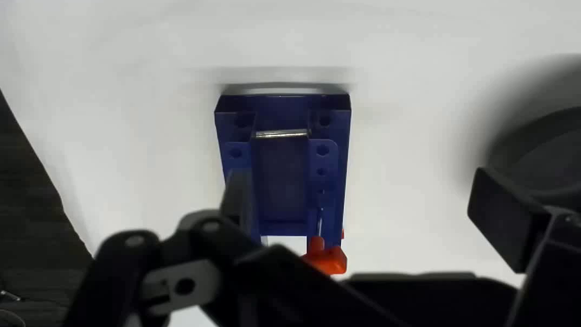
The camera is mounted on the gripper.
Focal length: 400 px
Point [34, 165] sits 62 inches from the camera.
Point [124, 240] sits 4 inches from the camera.
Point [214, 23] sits 13 inches from the camera.
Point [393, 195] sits 16 inches from the camera.
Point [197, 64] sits 14 inches from the camera.
